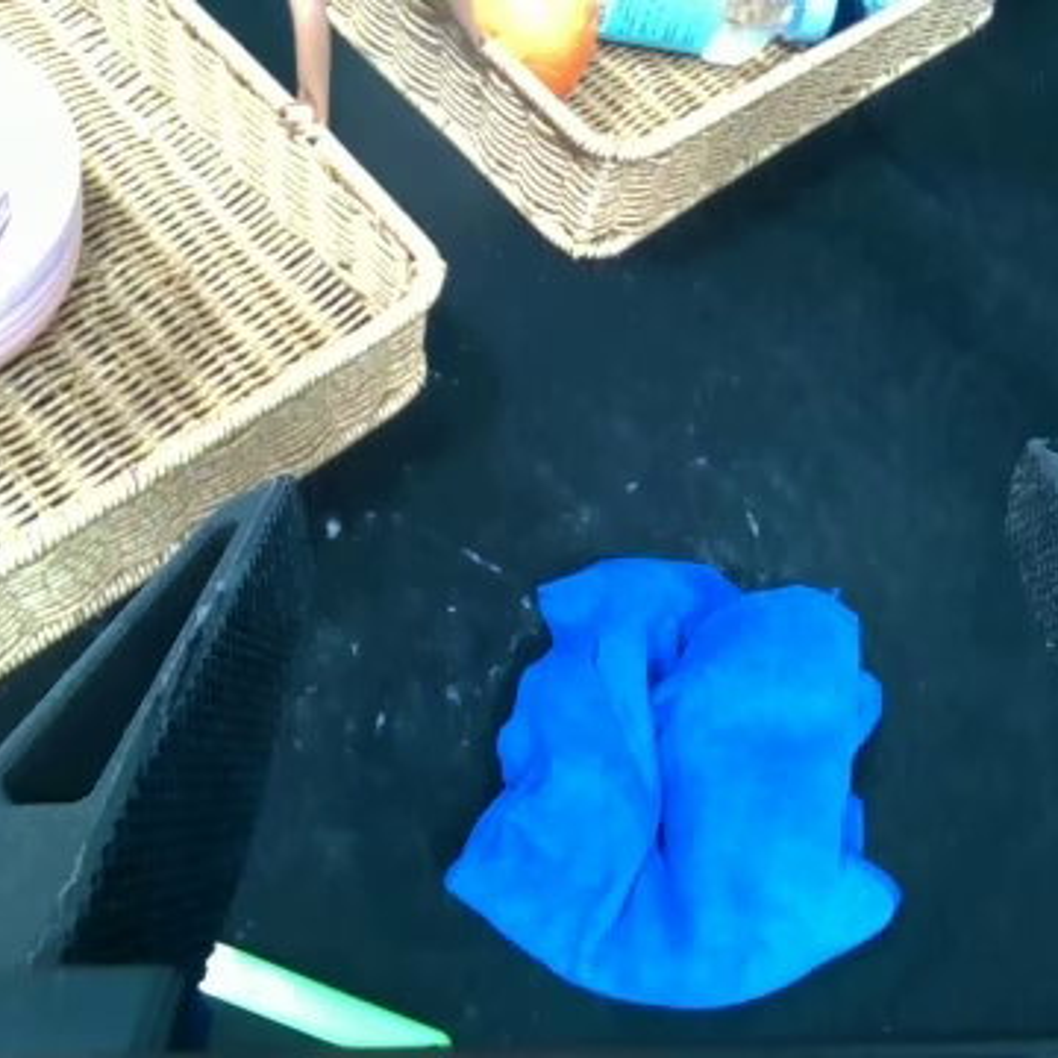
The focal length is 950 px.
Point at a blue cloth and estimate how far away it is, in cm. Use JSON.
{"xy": [662, 865], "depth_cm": 30.9}
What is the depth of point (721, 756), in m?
0.314
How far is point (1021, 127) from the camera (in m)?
0.580
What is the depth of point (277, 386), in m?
0.321
